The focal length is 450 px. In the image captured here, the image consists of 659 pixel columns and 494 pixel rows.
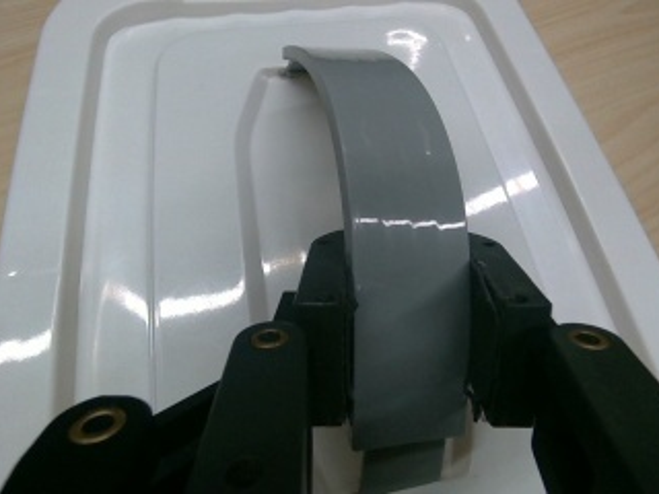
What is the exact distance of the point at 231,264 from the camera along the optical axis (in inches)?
6.77

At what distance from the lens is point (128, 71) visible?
216mm

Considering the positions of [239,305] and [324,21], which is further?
[324,21]

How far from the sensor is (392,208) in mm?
90

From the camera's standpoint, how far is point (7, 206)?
0.601 feet

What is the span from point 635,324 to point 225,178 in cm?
16.9

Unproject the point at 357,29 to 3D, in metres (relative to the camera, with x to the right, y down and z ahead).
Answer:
(0.014, -0.105, 0.215)

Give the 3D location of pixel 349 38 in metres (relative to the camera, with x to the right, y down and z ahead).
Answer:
(0.010, -0.101, 0.213)

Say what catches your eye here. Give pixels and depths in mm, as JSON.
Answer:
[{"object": "grey handle", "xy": [398, 229], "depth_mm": 89}]

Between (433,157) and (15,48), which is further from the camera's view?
(15,48)

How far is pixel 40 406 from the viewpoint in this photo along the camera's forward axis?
150 millimetres

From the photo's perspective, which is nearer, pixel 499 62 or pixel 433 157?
pixel 433 157

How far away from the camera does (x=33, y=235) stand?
17.9cm

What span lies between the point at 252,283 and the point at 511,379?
0.365 ft

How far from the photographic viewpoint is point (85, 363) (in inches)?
6.42

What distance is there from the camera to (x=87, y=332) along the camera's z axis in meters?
0.167

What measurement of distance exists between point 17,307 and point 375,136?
14.5 centimetres

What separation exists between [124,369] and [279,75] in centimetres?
14.0
